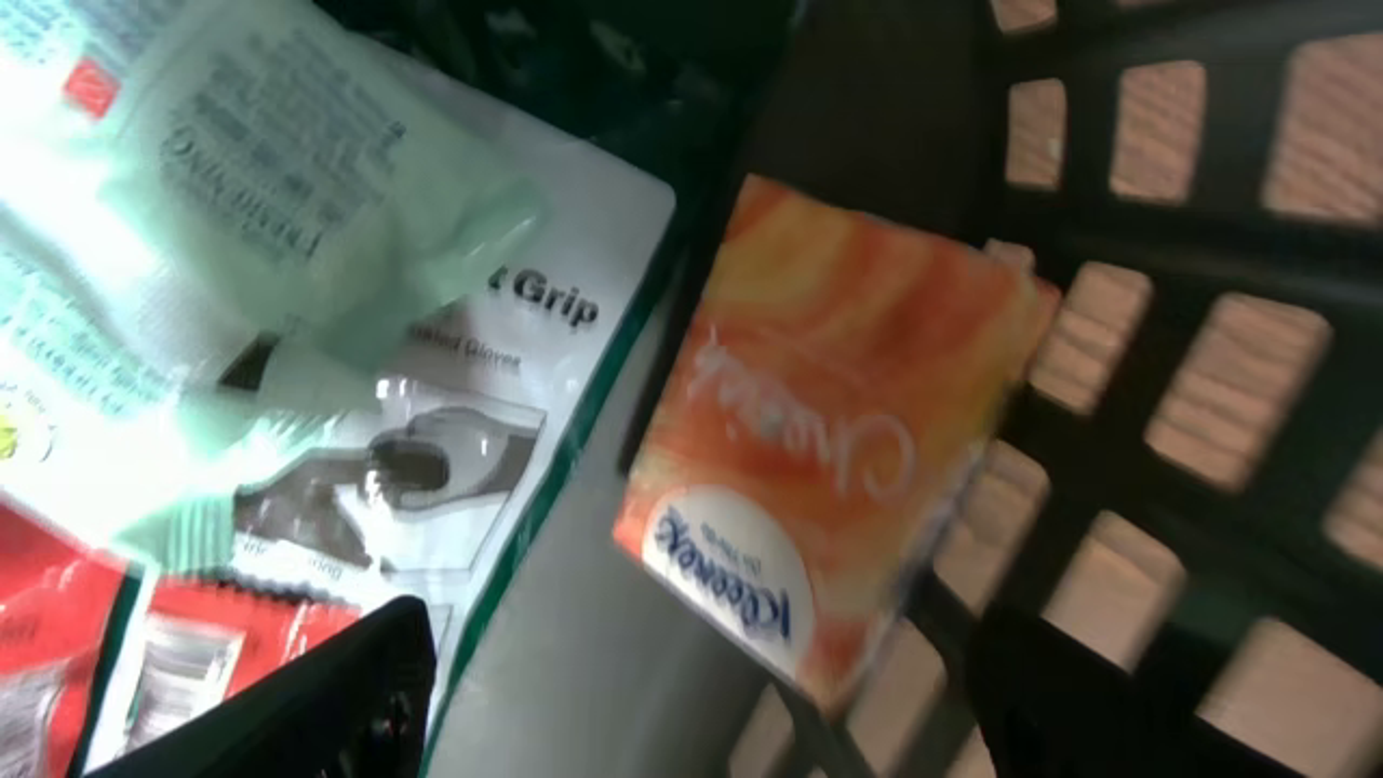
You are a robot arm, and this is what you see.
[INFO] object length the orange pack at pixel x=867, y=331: 0.071 m
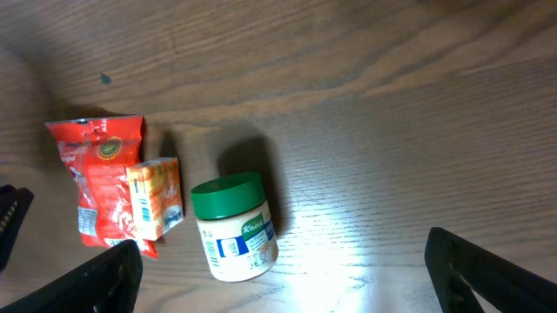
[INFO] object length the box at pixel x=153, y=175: 0.075 m
